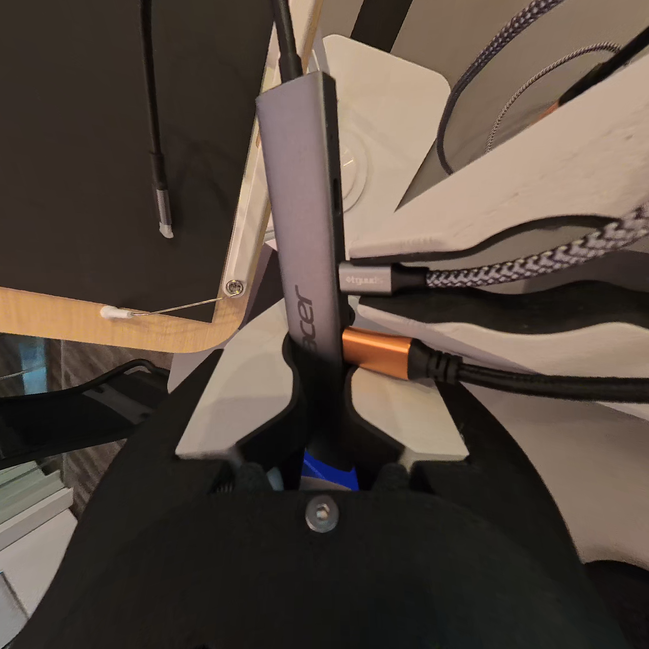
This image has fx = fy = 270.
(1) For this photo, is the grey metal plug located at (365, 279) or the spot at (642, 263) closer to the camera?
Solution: the grey metal plug located at (365, 279)
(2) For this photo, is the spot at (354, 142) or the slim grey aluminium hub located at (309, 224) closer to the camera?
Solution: the slim grey aluminium hub located at (309, 224)
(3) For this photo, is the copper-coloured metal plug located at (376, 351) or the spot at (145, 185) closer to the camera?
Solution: the copper-coloured metal plug located at (376, 351)
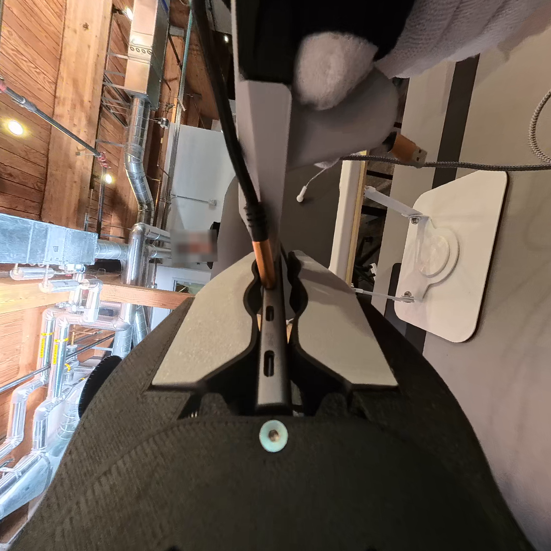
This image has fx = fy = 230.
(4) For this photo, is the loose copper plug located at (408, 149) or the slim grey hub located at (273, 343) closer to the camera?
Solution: the slim grey hub
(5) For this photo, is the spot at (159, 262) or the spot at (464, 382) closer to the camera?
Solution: the spot at (464, 382)
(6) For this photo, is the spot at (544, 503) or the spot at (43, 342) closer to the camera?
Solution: the spot at (544, 503)
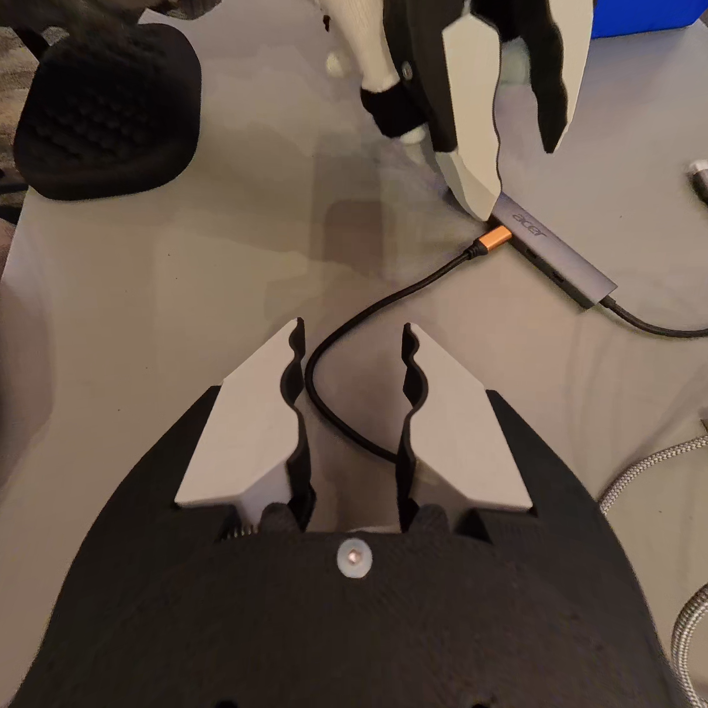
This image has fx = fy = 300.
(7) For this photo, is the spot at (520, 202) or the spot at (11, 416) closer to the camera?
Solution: the spot at (11, 416)
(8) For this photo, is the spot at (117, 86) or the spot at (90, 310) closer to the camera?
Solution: the spot at (90, 310)
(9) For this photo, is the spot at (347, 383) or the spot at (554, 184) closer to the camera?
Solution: the spot at (347, 383)
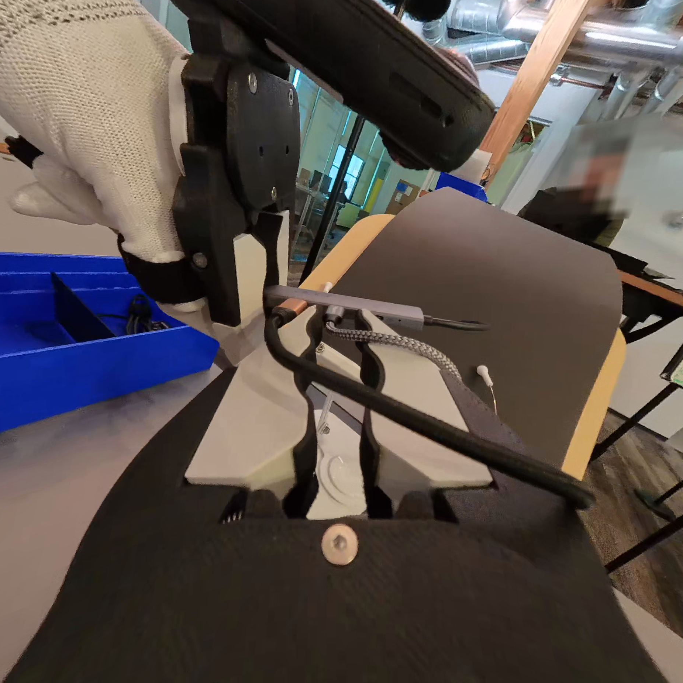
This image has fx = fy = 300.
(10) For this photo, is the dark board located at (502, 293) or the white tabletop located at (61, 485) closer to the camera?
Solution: the white tabletop
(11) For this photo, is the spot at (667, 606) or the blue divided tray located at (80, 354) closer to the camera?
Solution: the blue divided tray located at (80, 354)
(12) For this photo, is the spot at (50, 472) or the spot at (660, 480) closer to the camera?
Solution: the spot at (50, 472)
